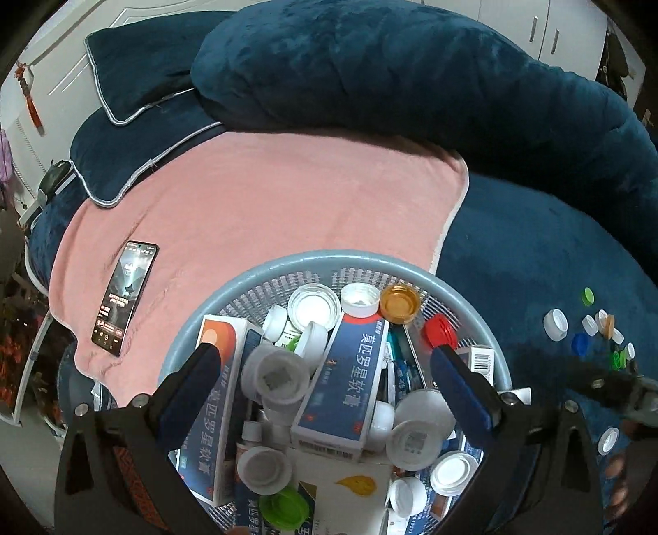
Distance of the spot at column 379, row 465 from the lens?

10.4 centimetres.

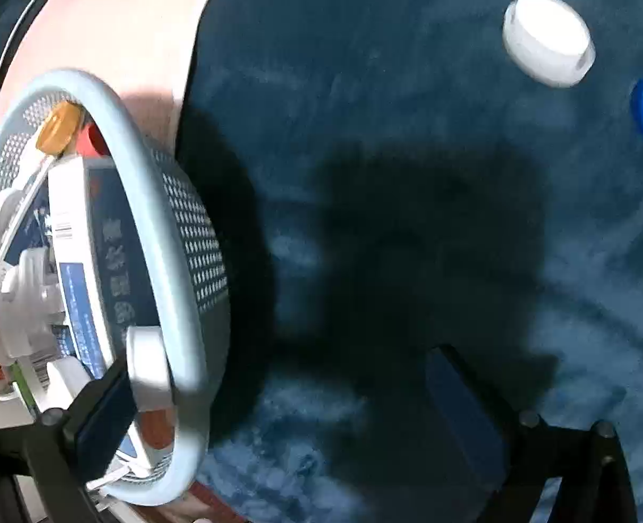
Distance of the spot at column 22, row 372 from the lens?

10.6 centimetres.

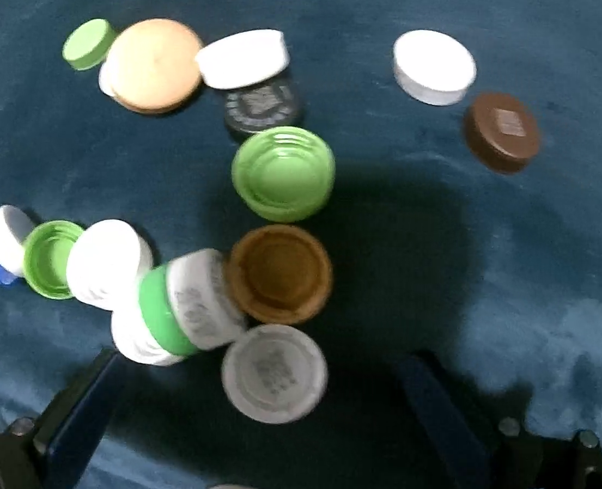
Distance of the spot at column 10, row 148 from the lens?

13.1 centimetres.

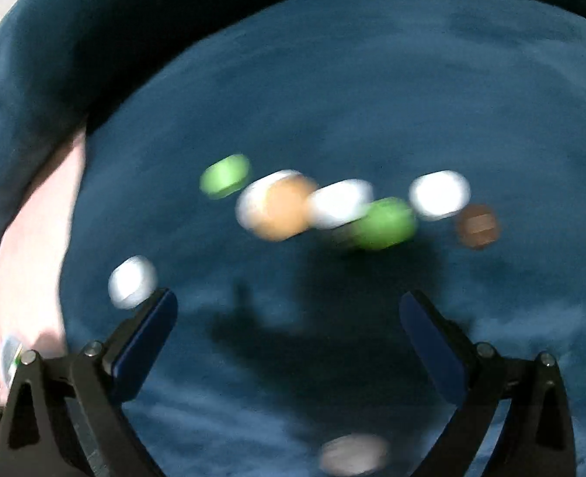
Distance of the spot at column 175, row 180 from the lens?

23.5 centimetres.

